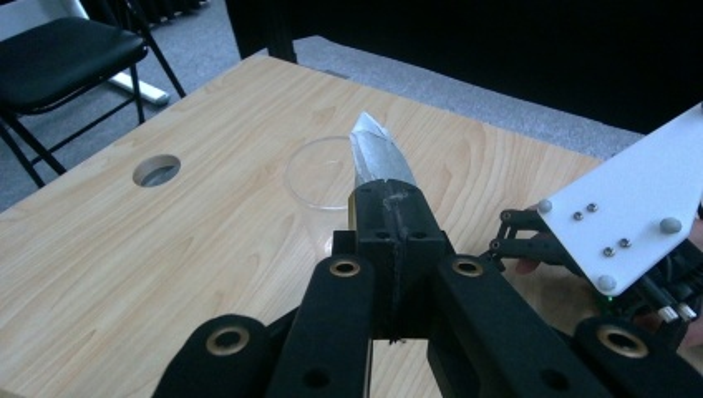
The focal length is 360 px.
[request] Seen from the camera, which is farther off, the spot at column 440, row 169 or the spot at column 430, row 375?
[reply] spot at column 440, row 169
[request] Given the spot at column 549, row 232 and the spot at column 131, row 37, return the one closer to the camera.
[reply] spot at column 549, row 232
[request] What's the depth to the spot at column 609, row 95 in centimeters? Round it.
[reply] 114
[request] Can you tell how far the spot at column 518, row 95 is from the camera in centimeters? Round it.
[reply] 129
[request] Estimate depth: the spot at column 415, row 37. I need it in centimeters. Round it.
[reply] 138
[request] I need the actual distance from the spot at column 518, row 95 to the spot at column 415, row 37, not the on-screen one. I need it in centimeters. Round it.
[reply] 44
[request] Calculate the distance from the spot at column 440, row 169 to the spot at column 609, row 95. I need it in centimeters. Round it.
[reply] 111
